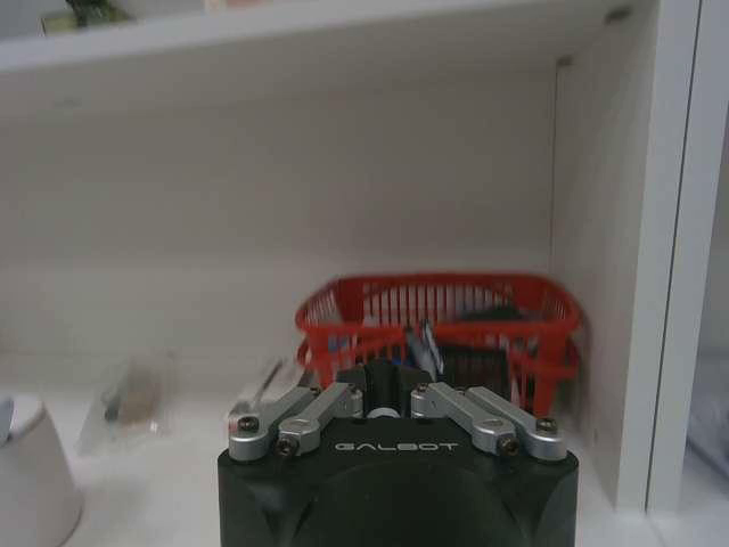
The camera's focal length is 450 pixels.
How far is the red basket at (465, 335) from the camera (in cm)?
39.9
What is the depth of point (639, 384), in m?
0.277
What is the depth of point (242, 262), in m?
0.562
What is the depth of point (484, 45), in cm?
32.4
